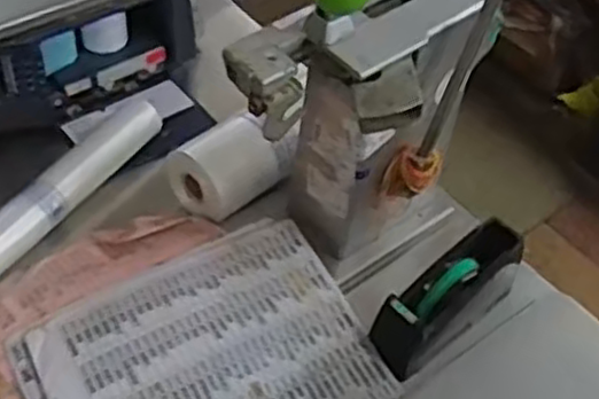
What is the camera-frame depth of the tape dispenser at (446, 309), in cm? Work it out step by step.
Edges: (379, 355), (522, 235)
Real size parallel to the image plane ≈ 18.4 cm
Apparent size = √((522 − 379)² + (355 − 235)²) = 187 px
Focal length ≈ 810 px
Distance = focal length × real size ÷ apparent size = 810 × 18.4 ÷ 187 = 79.7 cm
